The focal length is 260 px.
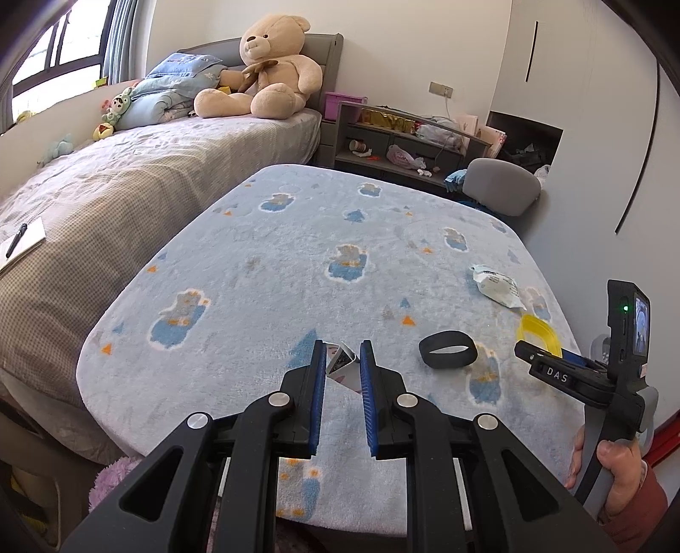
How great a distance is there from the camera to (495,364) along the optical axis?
26.4cm

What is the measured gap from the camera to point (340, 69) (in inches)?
55.07

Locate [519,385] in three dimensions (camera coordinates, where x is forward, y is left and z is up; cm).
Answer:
(24.4, -21.1, -11.2)

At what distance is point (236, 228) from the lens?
382 millimetres

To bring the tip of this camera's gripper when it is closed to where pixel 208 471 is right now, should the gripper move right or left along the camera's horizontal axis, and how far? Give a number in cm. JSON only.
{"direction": "left", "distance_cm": 3.6}

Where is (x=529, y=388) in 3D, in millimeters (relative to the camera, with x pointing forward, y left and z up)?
(241, -228, -119)

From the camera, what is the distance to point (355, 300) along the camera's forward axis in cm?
30.6

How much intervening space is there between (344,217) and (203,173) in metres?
0.399

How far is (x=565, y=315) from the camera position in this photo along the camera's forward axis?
0.636m

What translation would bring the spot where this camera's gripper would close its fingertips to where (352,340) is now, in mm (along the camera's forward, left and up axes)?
(133, -11, -16)

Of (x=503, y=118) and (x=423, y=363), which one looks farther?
(x=503, y=118)

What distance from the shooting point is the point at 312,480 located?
15.8cm

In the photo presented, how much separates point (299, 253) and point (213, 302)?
0.453 ft

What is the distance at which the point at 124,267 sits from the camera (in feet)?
1.175

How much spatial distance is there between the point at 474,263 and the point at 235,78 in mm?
1731

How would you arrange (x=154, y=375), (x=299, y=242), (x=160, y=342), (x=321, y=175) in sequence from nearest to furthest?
1. (x=154, y=375)
2. (x=160, y=342)
3. (x=299, y=242)
4. (x=321, y=175)

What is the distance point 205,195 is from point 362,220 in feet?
1.396

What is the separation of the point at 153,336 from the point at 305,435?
244mm

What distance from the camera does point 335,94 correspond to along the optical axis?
1237mm

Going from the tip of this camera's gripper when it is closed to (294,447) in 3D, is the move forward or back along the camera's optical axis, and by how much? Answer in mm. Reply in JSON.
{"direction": "back", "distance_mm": 68}

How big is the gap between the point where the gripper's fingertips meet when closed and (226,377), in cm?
13.7

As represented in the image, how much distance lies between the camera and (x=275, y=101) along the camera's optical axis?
892 mm

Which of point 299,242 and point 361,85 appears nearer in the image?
point 299,242

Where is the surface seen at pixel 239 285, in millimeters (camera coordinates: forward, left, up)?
(296, 122, 6)

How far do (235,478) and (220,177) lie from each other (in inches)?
29.51

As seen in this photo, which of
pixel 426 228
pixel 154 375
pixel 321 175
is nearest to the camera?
pixel 154 375

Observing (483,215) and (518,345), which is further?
(483,215)
